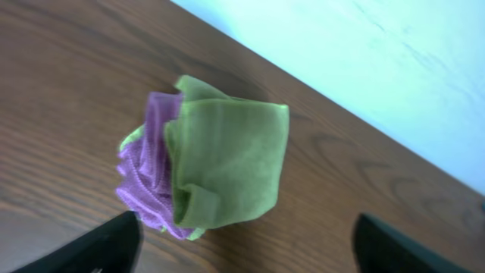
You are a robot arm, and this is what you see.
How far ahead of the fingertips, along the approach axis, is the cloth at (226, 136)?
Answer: ~5.8 inches.
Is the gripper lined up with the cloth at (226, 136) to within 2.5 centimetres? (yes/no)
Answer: No.
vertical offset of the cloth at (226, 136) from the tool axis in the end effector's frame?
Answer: Down by 1.3 inches.
